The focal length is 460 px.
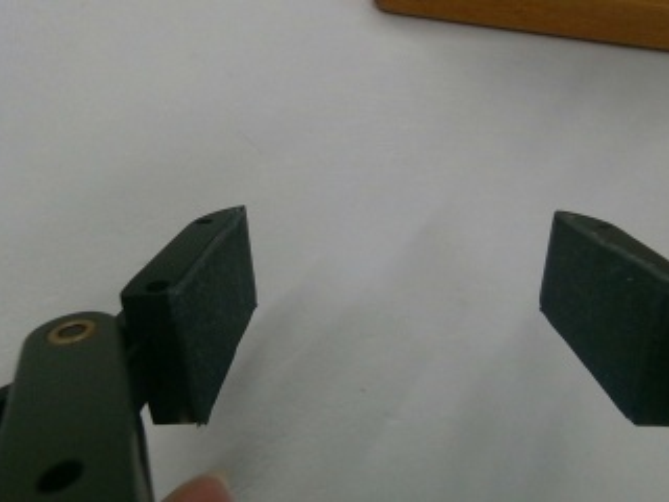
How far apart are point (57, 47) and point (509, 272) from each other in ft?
0.576

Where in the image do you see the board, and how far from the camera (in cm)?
[594, 19], 18.4 cm

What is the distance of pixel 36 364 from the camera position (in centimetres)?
6.5

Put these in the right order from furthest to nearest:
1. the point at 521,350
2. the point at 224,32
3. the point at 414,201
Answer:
the point at 224,32 → the point at 414,201 → the point at 521,350

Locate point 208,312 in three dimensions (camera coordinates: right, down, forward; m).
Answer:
(-0.022, 0.011, 0.082)

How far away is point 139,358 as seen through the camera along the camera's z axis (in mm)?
73

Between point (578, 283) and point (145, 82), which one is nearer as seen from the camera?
point (578, 283)

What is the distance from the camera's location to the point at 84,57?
0.168 metres

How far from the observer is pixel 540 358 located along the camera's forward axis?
12.6 cm

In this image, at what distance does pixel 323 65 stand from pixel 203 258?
4.72 inches

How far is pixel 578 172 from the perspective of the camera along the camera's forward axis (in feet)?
0.522

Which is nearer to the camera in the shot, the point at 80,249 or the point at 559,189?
the point at 80,249

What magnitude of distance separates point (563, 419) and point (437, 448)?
0.036 meters

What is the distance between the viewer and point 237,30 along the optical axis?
0.592 ft

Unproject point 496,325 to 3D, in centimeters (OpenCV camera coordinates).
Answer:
(4.8, 2.2, 13.0)

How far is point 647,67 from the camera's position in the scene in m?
0.189

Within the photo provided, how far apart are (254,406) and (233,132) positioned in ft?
0.296

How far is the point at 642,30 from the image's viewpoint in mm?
185
